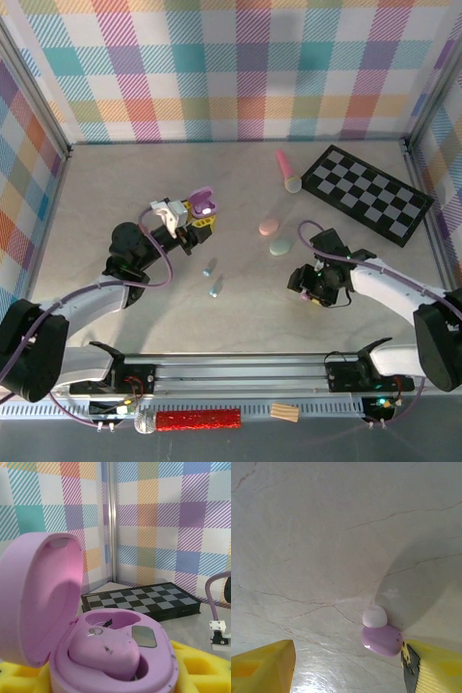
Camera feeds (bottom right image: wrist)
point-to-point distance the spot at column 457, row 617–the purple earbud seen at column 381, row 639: 37 millimetres
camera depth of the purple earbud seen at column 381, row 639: 96 millimetres
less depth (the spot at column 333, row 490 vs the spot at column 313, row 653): the spot at column 333, row 490
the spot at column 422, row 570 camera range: 84 millimetres
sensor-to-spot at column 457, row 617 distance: 86 millimetres
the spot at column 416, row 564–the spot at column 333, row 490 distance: 49 millimetres
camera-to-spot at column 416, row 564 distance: 84 millimetres
